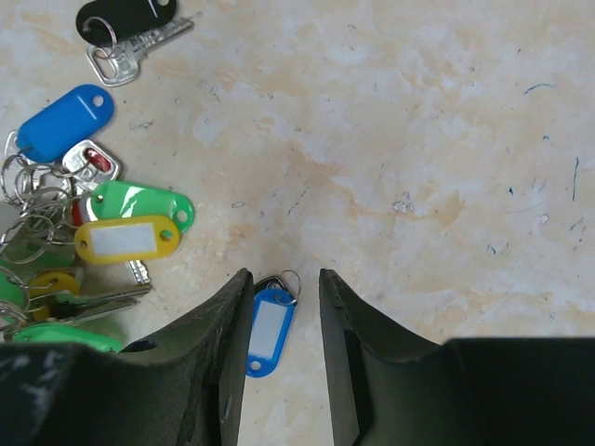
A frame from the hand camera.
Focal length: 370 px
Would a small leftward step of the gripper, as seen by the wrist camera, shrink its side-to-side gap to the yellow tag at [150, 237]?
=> Yes.
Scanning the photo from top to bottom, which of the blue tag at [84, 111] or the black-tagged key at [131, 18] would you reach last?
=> The blue tag.
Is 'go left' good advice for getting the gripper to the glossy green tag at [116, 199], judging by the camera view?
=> Yes.
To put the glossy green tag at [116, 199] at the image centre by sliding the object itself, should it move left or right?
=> Right.
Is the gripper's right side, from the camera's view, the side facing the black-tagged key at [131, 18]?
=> No.
